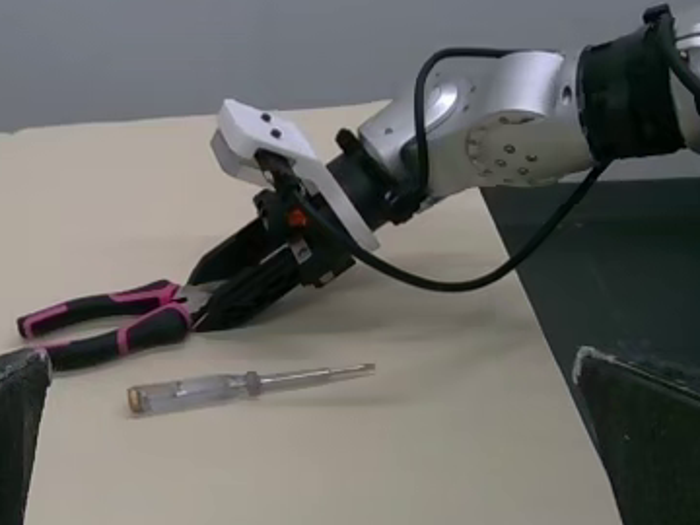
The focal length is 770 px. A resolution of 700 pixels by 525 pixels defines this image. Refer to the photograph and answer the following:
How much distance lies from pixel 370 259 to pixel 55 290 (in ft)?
0.70

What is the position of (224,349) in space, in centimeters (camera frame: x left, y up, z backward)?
(7.1, -5.0, -43.0)

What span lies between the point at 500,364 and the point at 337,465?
0.11 m

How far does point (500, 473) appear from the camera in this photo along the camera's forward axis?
1.174ft

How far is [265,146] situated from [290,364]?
4.73 inches

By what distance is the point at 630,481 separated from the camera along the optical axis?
0.307ft

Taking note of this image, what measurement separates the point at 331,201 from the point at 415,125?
0.196 ft

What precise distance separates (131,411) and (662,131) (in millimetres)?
290

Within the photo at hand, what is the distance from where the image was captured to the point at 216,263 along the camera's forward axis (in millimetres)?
460

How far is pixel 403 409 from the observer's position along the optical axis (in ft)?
1.29

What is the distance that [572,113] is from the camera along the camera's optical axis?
0.38m

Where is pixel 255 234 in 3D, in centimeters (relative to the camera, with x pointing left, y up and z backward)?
(5.6, 1.6, -45.1)

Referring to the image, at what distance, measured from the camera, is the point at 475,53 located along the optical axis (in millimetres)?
417

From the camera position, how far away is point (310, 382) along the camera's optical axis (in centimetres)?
40.7

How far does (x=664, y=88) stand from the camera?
36.0cm

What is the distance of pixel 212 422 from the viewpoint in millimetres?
383

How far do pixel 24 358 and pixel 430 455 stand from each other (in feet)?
0.97

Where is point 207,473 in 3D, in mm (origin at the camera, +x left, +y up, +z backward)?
(68, -101, -356)
